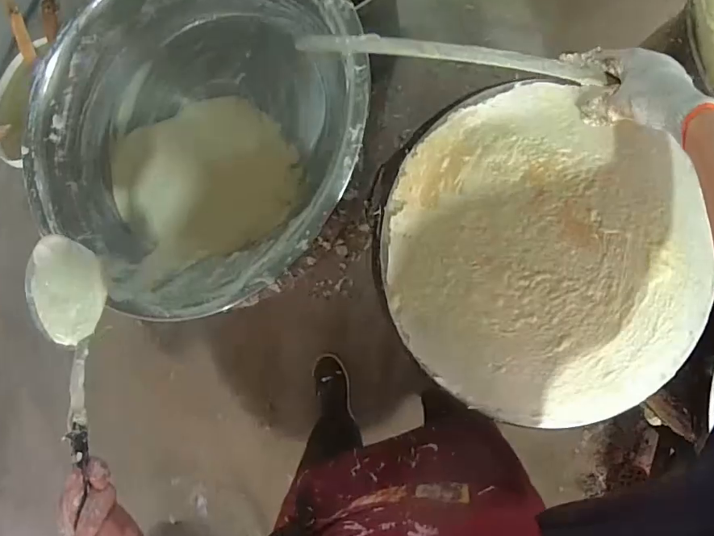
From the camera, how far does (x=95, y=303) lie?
35.3 centimetres

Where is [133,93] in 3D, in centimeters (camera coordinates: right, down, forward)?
(-40.0, -31.4, 77.1)

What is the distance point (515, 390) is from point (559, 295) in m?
0.114

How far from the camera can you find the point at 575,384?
0.496 meters

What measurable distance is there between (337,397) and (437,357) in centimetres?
72.5

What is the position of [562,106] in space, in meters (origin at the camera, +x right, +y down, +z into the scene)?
(0.207, -0.182, 0.484)

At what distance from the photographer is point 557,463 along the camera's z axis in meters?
1.302

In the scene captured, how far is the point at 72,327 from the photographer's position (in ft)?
1.151

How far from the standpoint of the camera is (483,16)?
3.929 feet

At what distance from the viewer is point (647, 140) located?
473 mm

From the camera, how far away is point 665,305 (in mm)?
481

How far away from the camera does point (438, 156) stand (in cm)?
50.2

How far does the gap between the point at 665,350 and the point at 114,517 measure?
0.568 m

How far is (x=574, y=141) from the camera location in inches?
19.12

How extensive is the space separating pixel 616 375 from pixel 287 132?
0.600 m

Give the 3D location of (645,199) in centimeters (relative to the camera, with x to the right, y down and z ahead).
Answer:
(30.7, -8.7, 47.6)
